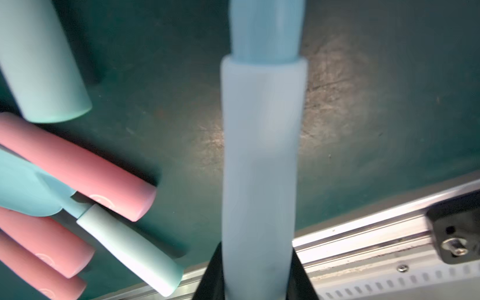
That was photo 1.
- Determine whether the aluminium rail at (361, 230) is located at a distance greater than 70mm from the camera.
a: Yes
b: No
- a
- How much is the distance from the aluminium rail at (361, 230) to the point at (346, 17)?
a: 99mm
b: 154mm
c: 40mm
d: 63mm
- b
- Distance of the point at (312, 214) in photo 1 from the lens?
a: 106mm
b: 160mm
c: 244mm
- b
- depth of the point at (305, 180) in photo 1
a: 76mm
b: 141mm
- b
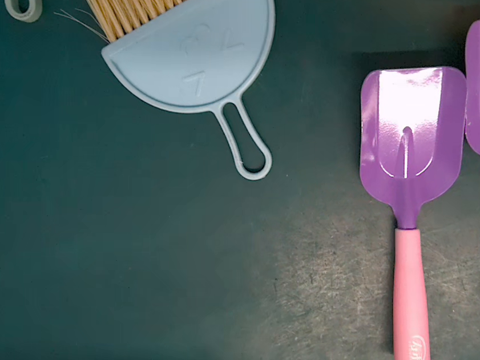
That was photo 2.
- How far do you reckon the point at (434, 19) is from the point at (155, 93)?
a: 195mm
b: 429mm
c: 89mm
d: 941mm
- a
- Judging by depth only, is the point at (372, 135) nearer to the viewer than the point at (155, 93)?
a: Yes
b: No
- a
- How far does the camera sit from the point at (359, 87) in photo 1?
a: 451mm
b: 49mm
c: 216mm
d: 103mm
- d
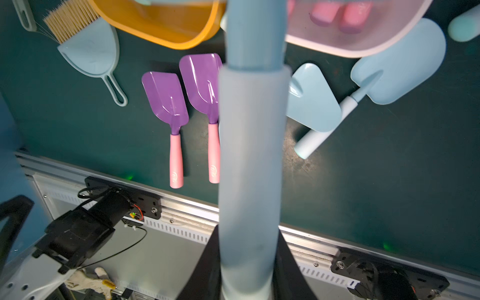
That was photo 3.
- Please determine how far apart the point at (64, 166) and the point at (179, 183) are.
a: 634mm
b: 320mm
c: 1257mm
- b
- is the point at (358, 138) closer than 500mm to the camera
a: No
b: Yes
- b
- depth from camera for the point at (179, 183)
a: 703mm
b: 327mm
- b
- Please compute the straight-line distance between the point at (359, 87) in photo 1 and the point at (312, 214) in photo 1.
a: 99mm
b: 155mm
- a
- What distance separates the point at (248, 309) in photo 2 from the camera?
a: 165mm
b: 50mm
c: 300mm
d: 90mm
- c
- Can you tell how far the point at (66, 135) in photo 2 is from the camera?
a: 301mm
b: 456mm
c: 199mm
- a
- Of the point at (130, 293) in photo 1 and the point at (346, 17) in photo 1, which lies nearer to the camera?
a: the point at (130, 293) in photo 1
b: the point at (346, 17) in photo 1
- b
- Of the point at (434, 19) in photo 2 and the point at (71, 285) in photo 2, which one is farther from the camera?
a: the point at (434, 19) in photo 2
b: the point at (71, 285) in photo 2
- b
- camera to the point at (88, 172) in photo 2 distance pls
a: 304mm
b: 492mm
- a
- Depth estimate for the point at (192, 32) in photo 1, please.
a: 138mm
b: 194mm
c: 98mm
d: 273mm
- c
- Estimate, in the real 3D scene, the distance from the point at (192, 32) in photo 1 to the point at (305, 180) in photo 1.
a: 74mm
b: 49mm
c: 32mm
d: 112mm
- d
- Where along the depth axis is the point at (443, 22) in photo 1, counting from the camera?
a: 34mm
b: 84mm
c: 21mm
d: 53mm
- b
